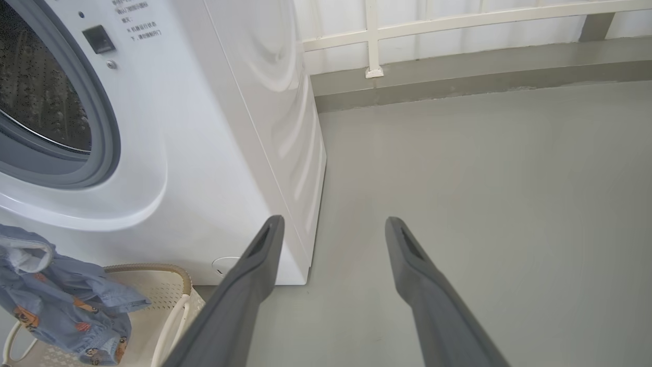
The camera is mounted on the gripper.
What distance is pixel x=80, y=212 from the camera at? The depth is 0.404 meters.
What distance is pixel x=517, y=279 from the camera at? The depth is 0.406 meters.
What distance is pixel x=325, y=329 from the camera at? The depth is 0.421 meters.
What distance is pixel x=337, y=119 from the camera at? The depth is 0.908 meters.
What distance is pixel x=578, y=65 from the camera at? The depth is 0.742 meters.
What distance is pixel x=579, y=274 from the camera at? The depth is 0.386 meters.
